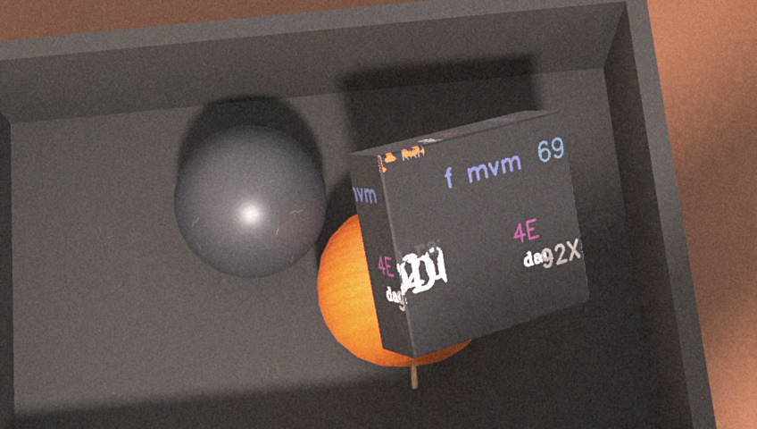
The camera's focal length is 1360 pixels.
the box @ x=469, y=231 depth from viewpoint - 0.515 m
the box @ x=469, y=231 to the point at x=464, y=117 straight line - 0.134 m
the ball @ x=250, y=201 depth - 0.561 m
the point at x=252, y=418 depth from viewpoint - 0.600 m
